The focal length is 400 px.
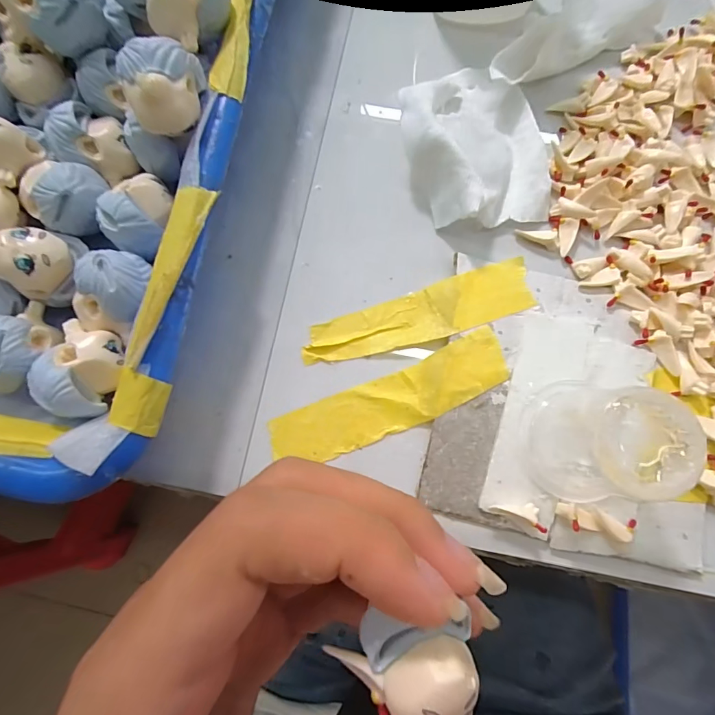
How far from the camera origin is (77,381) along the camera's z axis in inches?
4.56

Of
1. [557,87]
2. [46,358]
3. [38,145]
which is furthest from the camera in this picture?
[557,87]

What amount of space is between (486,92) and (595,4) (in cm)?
5.3

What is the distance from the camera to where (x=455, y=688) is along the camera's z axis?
3.00 inches

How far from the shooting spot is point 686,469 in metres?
0.10

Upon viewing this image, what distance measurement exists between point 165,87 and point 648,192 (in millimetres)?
167

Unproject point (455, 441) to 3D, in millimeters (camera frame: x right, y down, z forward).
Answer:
(33, 28, 135)

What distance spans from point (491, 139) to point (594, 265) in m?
0.06

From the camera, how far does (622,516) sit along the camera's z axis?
0.13m

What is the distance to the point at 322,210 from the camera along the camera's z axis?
15.7 cm

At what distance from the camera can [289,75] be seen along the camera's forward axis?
0.543 ft

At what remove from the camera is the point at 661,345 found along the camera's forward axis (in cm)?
13.9

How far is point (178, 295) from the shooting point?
0.385 ft

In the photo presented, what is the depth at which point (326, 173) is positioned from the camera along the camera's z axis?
159 millimetres

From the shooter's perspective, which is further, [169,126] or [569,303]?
[569,303]

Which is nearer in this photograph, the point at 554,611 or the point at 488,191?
the point at 488,191

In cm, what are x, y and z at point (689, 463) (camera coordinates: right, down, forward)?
(7.9, 2.5, 9.6)

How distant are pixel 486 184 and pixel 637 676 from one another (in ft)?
3.28

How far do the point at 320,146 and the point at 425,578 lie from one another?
0.15m

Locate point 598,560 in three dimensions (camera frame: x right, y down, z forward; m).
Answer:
(0.077, 0.065, 0.129)

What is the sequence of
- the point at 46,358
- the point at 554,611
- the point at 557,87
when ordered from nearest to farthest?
the point at 46,358 → the point at 557,87 → the point at 554,611

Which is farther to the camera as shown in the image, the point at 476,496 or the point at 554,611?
the point at 554,611

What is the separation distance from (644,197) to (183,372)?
174mm
